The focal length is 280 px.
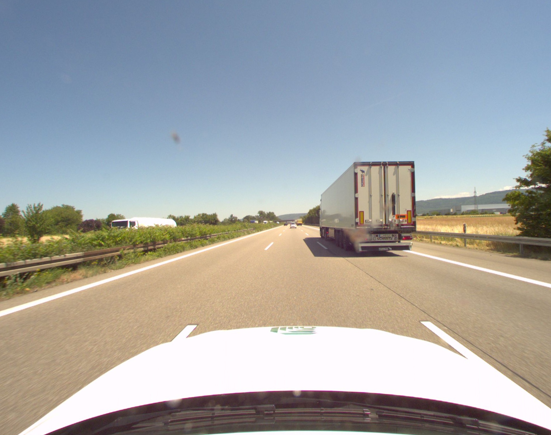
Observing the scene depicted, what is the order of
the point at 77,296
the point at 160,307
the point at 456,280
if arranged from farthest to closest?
1. the point at 456,280
2. the point at 77,296
3. the point at 160,307

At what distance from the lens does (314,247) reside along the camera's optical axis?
1670 centimetres

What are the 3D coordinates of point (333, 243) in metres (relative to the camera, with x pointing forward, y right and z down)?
(19.89, 4.17, 1.82)

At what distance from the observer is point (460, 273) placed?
7660 mm

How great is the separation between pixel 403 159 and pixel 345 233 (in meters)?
5.17

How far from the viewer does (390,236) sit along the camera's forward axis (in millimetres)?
10908

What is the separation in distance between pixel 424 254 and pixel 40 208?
4160 cm

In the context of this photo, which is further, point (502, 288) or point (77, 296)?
point (77, 296)

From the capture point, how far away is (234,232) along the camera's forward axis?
104 feet

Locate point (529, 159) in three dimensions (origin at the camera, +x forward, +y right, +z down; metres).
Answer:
(12.57, 11.91, -2.69)

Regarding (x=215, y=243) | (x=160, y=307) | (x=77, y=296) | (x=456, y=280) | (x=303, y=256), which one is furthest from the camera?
(x=215, y=243)

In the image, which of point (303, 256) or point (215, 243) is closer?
point (303, 256)

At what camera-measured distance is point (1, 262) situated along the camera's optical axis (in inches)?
269

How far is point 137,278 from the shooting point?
8202mm

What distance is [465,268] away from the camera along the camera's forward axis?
27.9ft

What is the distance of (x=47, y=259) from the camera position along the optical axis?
312 inches

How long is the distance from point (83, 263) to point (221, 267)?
4.50 metres

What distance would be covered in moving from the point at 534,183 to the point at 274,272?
553 inches

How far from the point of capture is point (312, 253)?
45.3ft

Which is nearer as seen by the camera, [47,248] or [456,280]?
[456,280]

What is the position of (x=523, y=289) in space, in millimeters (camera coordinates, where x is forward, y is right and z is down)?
(5759, 5327, 1515)

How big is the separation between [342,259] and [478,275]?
15.8 feet

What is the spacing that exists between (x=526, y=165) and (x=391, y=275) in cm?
1376
